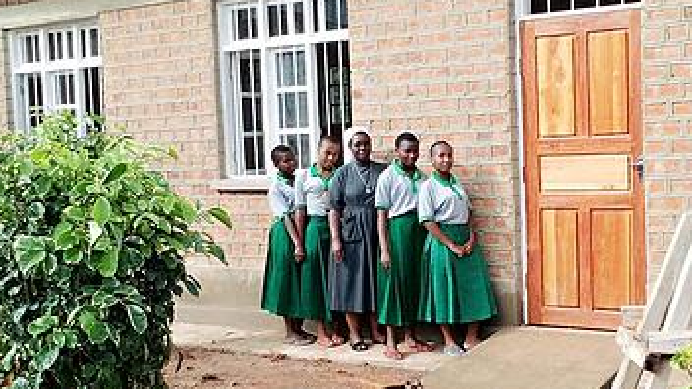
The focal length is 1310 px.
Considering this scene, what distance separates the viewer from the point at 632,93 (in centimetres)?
942

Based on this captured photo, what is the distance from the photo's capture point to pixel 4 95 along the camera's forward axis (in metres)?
14.3

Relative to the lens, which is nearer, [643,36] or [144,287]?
[144,287]

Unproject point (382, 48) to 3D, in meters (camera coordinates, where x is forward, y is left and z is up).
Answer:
(10.80, -0.30, 1.19)

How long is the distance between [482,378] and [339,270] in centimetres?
185

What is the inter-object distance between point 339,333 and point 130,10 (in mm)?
3954

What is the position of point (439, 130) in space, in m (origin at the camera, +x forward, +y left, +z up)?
(10.48, -0.74, 0.51)

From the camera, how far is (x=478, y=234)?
33.7ft

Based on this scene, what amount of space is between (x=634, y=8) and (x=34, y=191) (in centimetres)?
546

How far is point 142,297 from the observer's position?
17.0 feet

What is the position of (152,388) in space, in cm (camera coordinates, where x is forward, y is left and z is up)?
(542, 80, -80)

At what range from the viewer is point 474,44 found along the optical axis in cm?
1020

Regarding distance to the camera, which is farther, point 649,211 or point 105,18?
point 105,18

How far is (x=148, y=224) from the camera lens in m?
5.21

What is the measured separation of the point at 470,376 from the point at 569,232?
1391 millimetres

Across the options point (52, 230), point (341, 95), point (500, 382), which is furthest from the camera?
point (341, 95)

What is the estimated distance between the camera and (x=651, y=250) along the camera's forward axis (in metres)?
9.29

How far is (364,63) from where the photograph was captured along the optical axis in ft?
35.9

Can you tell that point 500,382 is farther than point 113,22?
No

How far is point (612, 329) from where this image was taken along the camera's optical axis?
9646mm

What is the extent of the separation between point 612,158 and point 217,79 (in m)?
4.13

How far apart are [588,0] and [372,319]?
310cm

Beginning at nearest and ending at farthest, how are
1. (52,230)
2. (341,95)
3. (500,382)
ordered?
1. (52,230)
2. (500,382)
3. (341,95)
